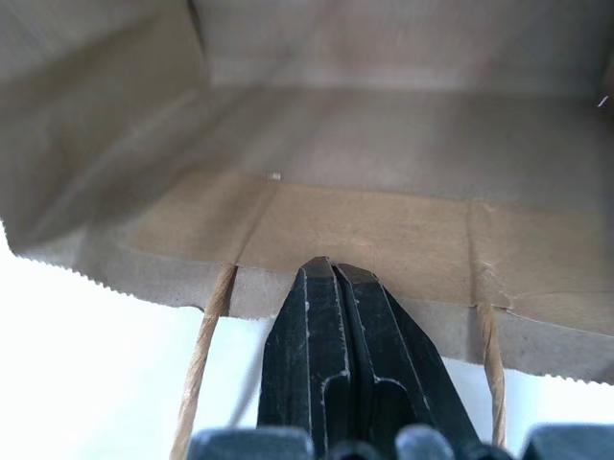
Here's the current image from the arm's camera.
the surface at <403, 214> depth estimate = 0.13 m.
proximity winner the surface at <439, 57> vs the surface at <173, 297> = The surface at <173, 297>.
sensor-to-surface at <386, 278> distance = 0.11 m.
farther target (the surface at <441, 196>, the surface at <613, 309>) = The surface at <441, 196>.
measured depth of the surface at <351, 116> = 0.18 m.
